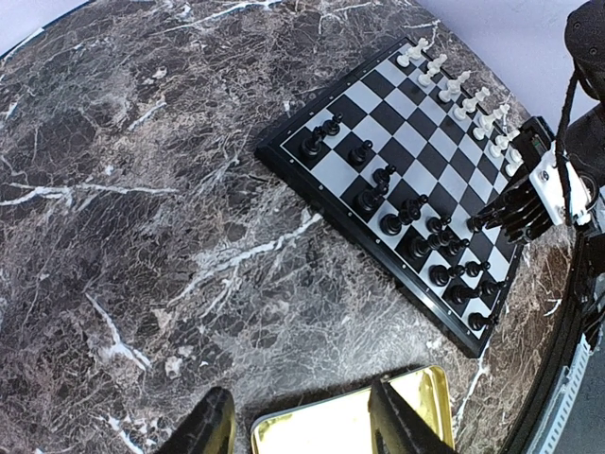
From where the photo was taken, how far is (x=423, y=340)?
264 mm

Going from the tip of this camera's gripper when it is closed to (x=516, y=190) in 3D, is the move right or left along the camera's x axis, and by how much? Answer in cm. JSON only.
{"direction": "right", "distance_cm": 13.0}

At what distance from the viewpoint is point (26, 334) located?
0.178 metres

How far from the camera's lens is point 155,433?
0.187m

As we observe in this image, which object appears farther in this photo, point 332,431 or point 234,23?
point 234,23

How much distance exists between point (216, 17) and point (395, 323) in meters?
0.367

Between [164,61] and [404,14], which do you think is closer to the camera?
[164,61]

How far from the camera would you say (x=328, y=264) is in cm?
26.0

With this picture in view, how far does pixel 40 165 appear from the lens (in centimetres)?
21.4

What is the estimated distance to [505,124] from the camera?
39.9 cm

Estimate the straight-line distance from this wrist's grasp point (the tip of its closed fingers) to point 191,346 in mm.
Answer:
147

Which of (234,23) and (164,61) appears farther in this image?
(234,23)

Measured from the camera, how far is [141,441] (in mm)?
182

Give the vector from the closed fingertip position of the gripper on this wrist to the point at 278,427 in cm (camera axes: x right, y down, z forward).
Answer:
(-1.4, 9.4, 11.8)

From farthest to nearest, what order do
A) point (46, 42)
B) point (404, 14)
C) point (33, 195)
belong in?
1. point (404, 14)
2. point (46, 42)
3. point (33, 195)

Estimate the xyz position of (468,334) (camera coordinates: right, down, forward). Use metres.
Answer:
(0.160, 0.098, 0.259)

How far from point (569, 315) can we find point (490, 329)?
212 mm

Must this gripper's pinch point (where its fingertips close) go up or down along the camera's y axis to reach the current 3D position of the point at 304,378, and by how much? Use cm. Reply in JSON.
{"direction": "down", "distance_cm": 6.0}

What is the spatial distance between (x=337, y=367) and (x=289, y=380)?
0.040 metres

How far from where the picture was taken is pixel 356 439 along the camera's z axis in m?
0.222

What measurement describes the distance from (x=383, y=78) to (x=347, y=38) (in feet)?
0.272

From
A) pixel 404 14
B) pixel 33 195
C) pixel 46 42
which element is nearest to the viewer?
pixel 33 195

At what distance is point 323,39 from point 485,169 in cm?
24.2

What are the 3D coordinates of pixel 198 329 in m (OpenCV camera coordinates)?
(-0.069, 0.073, 0.219)

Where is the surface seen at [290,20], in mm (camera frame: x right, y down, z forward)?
(-4, -248, 334)

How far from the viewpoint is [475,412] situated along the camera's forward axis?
0.257 meters

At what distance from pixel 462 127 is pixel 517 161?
0.099 metres
